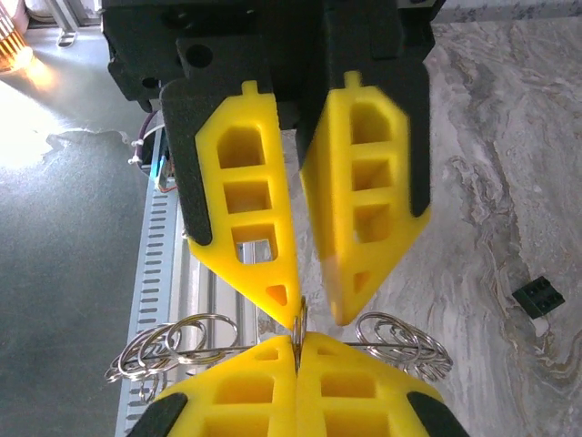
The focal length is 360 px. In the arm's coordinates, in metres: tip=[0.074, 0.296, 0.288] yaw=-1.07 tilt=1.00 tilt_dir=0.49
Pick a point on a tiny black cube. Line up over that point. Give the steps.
Tiny black cube: pixel (538, 298)
Spot straight below the gripper: (289, 416)
Gap right in the picture ≈ 0.256 m
Gap up in the picture ≈ 0.101 m
Picture right, in the arm's axes = (cos(yaw), sin(yaw)) = (cos(-1.07), sin(-1.07)) = (0.480, -0.877)
Picture up, in the arm's axes = (-sin(yaw), cos(yaw)) = (0.877, 0.480)
Move = gap right × picture right + gap up × picture up = 0.256 × (0.480, -0.877) + 0.101 × (0.877, 0.480) = (0.211, -0.176) m
New position = tip + move = (0.074, 0.296) + (0.211, -0.176) = (0.285, 0.120) m
Distance to move = √(0.211² + (-0.176)²) = 0.275 m
Lined up before the move (within 0.02 m)? 0.275 ≥ 0.02, so no
